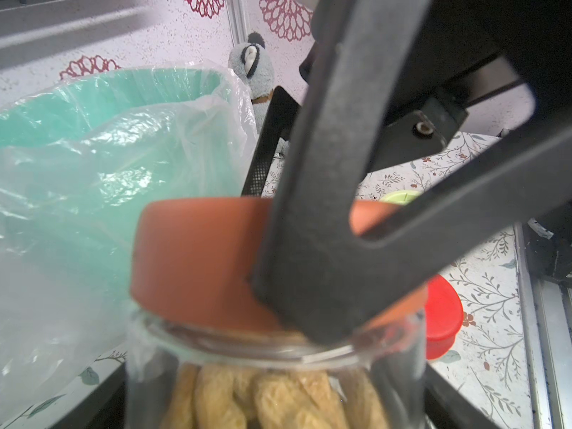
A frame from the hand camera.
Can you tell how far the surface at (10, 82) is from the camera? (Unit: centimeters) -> 36.0
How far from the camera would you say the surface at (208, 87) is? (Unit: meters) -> 0.254
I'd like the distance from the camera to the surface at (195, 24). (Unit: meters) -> 0.616
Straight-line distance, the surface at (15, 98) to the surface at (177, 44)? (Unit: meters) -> 0.354
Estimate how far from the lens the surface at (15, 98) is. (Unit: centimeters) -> 36.9
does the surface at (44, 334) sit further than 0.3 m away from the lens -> No.
